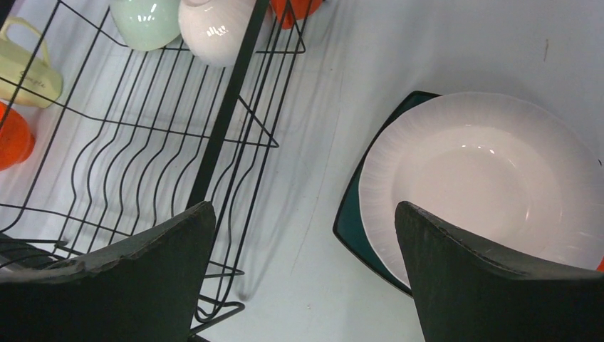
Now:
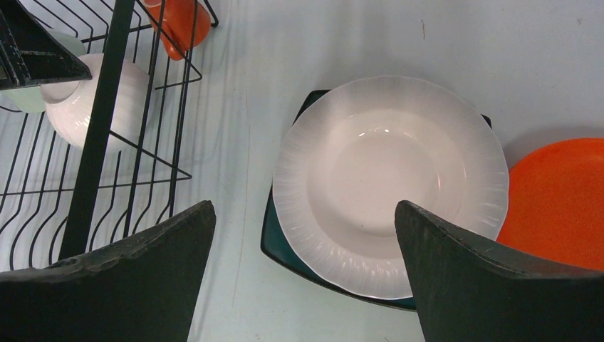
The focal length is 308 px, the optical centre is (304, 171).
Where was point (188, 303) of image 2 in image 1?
on the gripper
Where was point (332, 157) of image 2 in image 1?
[422, 161]
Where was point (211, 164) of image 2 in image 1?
[296, 137]
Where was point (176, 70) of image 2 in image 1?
[281, 38]
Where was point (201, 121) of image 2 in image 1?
[294, 94]
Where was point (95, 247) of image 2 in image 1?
[175, 187]
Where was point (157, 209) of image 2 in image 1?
[240, 169]
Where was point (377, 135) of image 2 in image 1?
[474, 151]
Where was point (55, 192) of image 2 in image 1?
[148, 129]
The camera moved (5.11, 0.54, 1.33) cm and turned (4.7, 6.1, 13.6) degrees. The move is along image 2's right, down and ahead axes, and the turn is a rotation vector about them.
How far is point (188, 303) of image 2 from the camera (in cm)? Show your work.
In image 1: it moves with the camera, so can't triangulate
Depth ≈ 11.7 cm
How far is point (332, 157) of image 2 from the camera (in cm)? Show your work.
In image 1: (422, 161)
Lens distortion: small
With the camera's turn undone = (422, 161) rotated by (-4.7, -6.1, -13.6) degrees = (383, 163)
Disparity in x = 383 - 332 = 51 px
Pixels from centre = 383 - 304 = 79 px
Depth = (focal length * move right - pixels from centre * move ahead) / disparity = (308 * 5.11 - 79 * 1.33) / 51 = (1573.88 - 105.07) / 51 = 1468.81 / 51 = 28.8 cm
